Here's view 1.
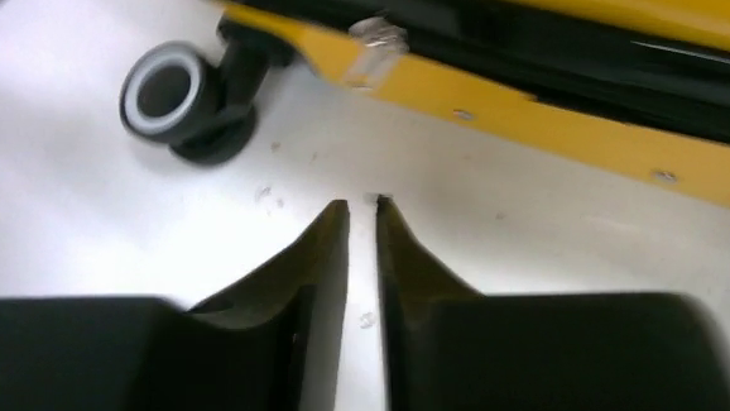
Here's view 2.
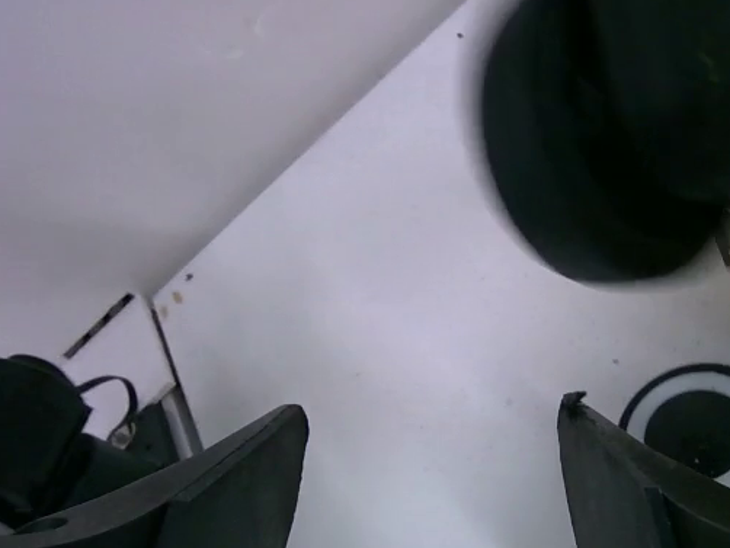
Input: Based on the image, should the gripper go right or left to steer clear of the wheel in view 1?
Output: right
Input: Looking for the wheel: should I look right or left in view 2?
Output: right
